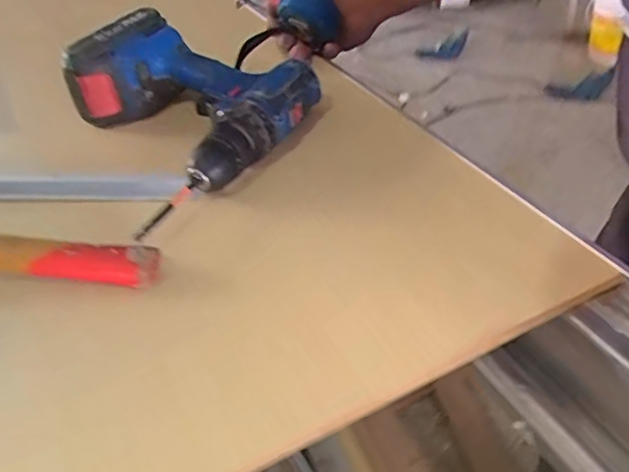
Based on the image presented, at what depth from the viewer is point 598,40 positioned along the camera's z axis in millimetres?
2564

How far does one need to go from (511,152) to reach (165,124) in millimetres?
1920

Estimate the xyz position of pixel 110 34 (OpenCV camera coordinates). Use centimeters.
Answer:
(-19.0, -18.8, 53.8)

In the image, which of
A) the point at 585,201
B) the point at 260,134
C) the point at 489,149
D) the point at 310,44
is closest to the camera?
the point at 260,134

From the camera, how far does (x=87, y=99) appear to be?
53.3 cm

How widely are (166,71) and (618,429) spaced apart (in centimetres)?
47.4

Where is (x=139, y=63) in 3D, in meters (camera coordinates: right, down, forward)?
(-0.162, -0.160, 0.535)

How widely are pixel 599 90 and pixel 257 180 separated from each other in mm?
2329

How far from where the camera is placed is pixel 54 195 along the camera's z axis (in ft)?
1.553

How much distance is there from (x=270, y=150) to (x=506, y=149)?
196.8 cm

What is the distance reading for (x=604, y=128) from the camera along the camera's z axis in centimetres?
209.9

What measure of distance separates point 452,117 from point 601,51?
75.7cm

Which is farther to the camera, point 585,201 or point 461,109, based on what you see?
point 461,109

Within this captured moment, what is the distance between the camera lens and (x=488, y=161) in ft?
7.241

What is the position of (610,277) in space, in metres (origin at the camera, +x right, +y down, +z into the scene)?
(0.173, 0.024, 0.343)

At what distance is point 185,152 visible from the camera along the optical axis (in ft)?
1.844

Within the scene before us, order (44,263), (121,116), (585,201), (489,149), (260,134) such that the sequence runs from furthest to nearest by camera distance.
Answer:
(489,149)
(585,201)
(121,116)
(260,134)
(44,263)

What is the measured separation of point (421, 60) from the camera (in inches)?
108.58

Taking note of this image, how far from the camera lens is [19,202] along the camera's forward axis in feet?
1.594

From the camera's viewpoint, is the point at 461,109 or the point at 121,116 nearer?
the point at 121,116

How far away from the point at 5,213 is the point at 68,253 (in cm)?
15.6

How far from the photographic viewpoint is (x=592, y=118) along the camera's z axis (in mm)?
2204

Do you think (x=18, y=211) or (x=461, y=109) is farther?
(x=461, y=109)
